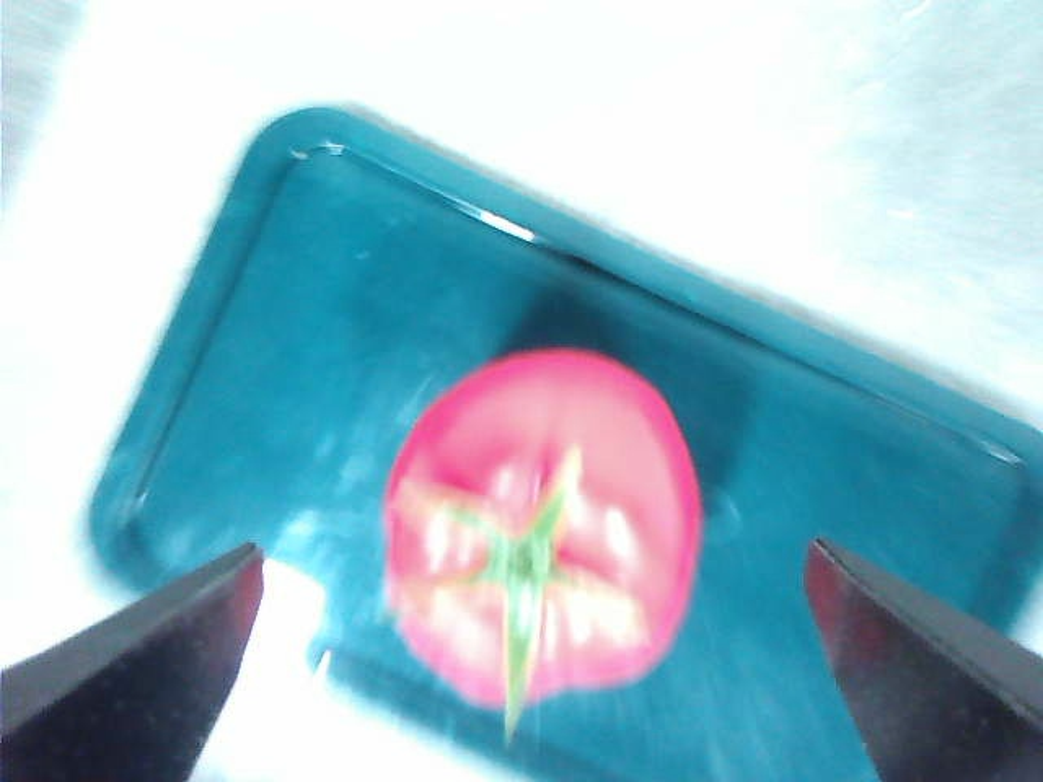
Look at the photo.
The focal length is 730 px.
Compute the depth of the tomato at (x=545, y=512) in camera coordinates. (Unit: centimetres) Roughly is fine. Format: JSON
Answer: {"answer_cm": 15}
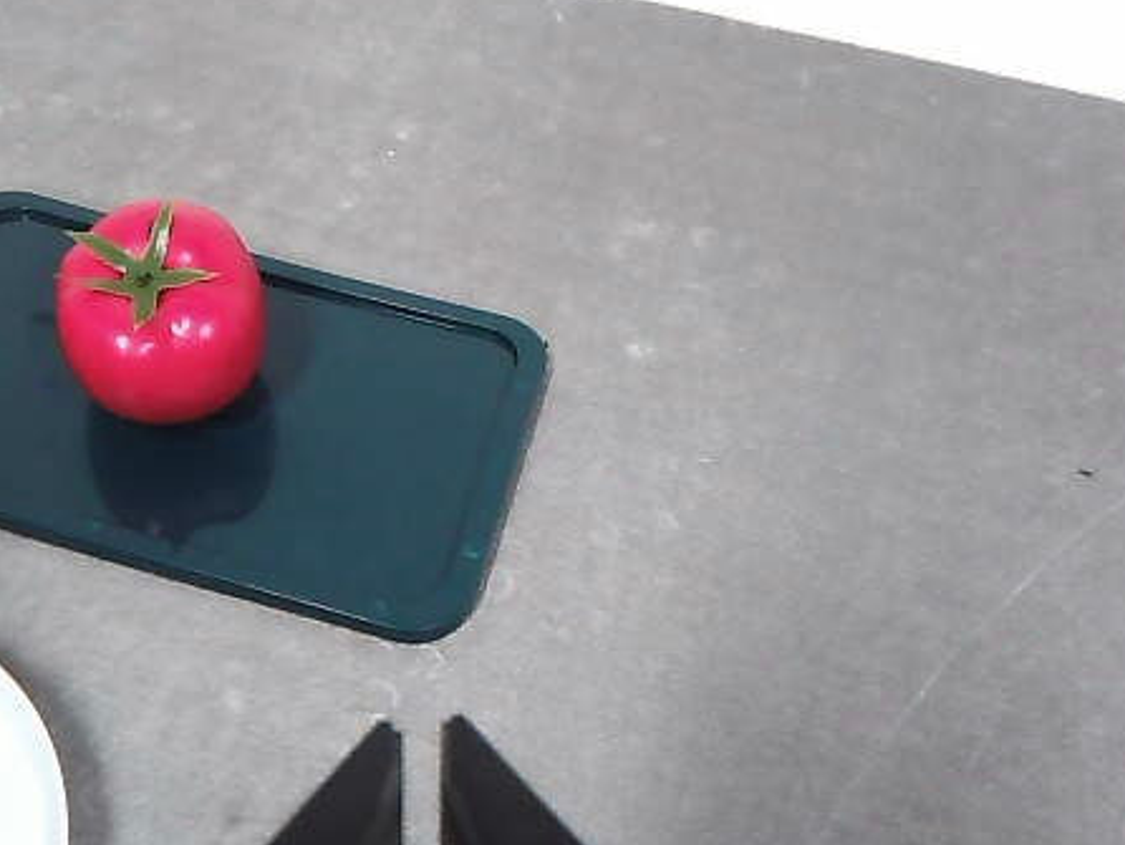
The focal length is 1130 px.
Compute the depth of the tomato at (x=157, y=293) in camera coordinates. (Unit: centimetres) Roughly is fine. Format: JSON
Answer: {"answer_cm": 40}
